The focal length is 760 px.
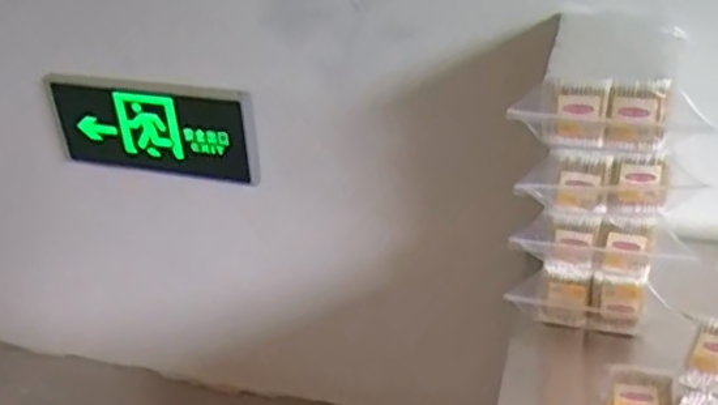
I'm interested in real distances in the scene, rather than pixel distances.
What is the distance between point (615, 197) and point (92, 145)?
0.754 meters

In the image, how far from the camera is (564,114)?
72.8 centimetres

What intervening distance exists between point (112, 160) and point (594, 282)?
0.721 metres

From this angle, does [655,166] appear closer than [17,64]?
Yes

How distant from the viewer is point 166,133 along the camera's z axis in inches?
42.79

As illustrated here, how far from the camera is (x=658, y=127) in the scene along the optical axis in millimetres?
712

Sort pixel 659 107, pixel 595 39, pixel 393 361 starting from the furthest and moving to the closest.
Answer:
pixel 393 361 → pixel 595 39 → pixel 659 107

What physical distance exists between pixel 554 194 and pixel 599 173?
0.168ft

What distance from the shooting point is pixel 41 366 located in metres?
1.616

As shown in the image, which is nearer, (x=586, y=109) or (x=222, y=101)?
(x=586, y=109)

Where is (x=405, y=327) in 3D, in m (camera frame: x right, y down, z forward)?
(0.080, 0.214, 1.308)

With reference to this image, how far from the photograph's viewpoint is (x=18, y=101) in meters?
1.201

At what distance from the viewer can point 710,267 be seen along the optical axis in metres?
0.879

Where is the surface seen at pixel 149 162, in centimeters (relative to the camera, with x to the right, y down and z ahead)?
(-31.2, -5.9, 113.2)

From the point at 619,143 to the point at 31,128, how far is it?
0.983 metres

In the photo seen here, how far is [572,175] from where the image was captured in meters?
0.758

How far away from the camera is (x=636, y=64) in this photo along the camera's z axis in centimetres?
76.9

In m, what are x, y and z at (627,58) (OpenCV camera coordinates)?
(0.272, -0.146, 0.771)

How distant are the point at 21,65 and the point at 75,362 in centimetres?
77.0

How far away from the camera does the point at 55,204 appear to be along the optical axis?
155.2 centimetres

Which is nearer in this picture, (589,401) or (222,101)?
(589,401)

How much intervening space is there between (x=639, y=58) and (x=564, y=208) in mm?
170

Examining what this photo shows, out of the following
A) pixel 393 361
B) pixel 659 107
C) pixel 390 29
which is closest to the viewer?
pixel 659 107
